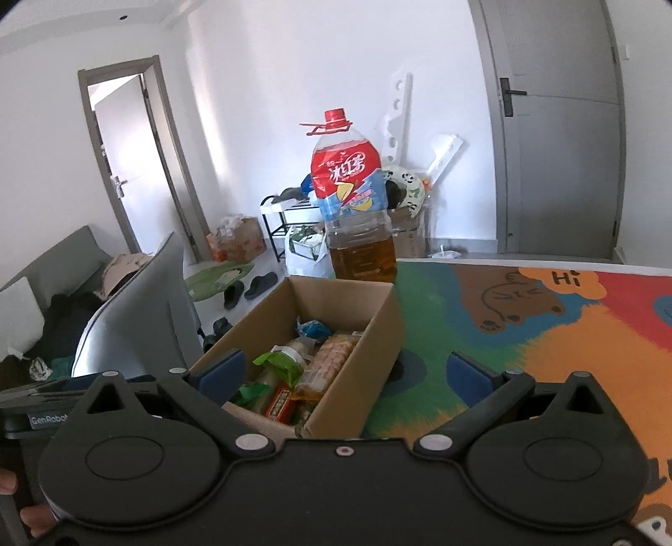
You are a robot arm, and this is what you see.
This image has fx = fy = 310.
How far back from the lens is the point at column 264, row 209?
215.8 centimeters
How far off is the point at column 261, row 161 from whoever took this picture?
227.3 centimeters
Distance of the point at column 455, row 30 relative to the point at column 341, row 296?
176.8 centimeters
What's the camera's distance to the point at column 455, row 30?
126.5 centimeters
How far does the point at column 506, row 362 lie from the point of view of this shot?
33.6 centimeters
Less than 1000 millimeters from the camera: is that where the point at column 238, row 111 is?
No
